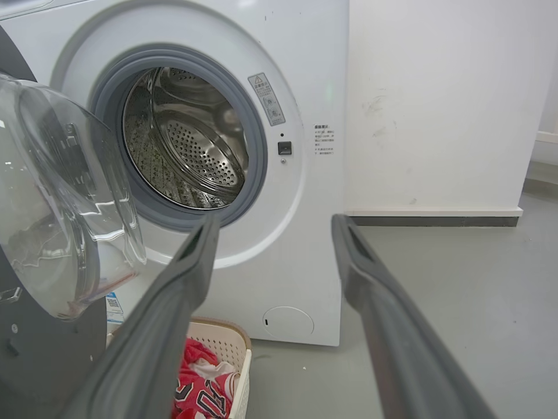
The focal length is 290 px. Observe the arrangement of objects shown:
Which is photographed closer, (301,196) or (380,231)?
(301,196)

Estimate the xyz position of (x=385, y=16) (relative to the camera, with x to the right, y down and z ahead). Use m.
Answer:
(0.318, -0.577, 0.841)

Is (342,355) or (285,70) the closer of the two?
(285,70)

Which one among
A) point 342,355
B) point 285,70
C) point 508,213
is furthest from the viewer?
point 508,213

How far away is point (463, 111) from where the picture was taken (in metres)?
0.925

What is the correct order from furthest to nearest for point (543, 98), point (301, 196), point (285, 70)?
point (543, 98)
point (301, 196)
point (285, 70)

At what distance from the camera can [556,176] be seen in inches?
51.07

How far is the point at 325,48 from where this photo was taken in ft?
1.266

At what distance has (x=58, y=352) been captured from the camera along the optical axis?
0.760ft

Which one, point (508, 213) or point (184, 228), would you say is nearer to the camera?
point (184, 228)

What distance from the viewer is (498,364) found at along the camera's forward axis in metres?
0.610

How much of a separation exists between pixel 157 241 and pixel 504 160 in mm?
1118

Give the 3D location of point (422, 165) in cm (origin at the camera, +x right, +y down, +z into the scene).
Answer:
(50.6, -15.7, 102.1)

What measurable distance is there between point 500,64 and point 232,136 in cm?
84.3

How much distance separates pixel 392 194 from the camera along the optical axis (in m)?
1.084

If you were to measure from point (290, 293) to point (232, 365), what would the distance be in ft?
0.642

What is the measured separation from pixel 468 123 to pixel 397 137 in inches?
8.75

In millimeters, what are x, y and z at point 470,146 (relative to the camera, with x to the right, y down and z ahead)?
(646, -214, 968)

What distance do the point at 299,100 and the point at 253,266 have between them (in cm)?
32.6

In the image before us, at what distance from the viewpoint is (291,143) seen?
18.43 inches

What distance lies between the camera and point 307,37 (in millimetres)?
383

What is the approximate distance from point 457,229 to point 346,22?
0.981 m

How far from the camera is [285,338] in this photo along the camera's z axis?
2.161 feet
